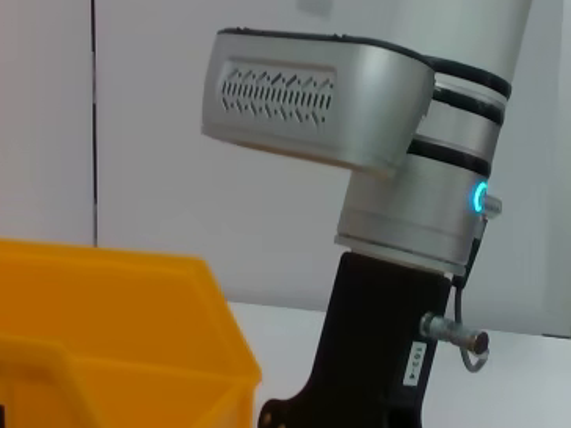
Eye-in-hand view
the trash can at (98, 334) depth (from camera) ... 53.8 centimetres
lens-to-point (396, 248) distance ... 37.3 centimetres
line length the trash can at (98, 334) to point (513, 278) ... 39.1 centimetres
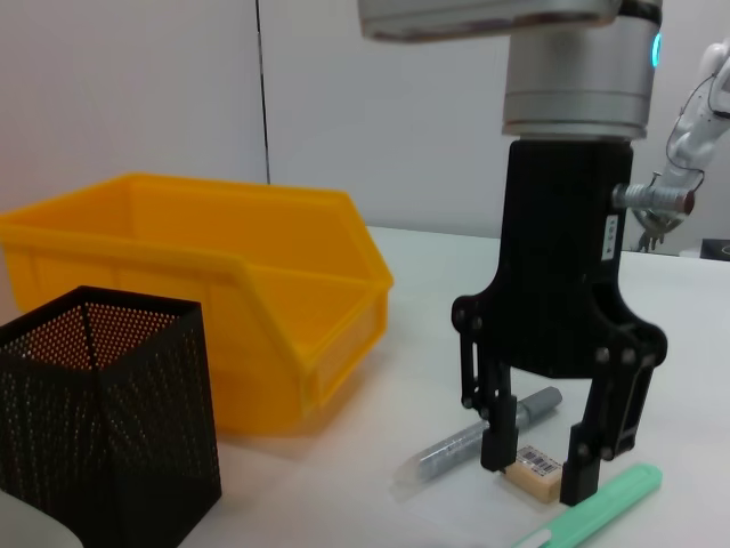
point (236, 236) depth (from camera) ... 51.4 centimetres
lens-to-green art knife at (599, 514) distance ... 34.1 centimetres
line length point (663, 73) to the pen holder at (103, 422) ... 234.9 centimetres
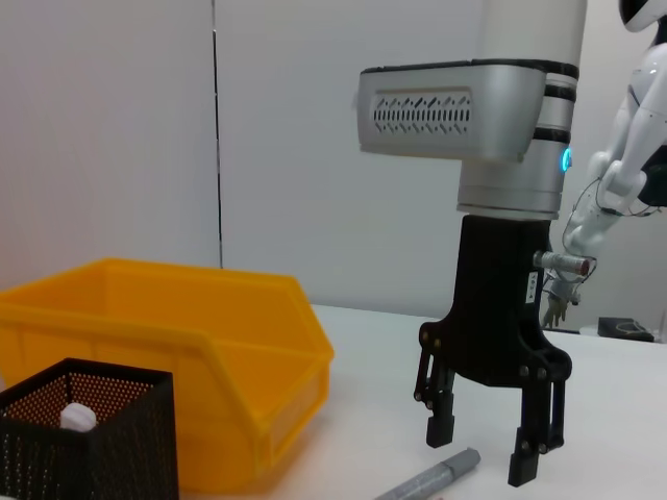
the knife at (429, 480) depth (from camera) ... 42.9 centimetres
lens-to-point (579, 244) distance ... 186.8 centimetres
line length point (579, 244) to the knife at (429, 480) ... 159.8 centimetres
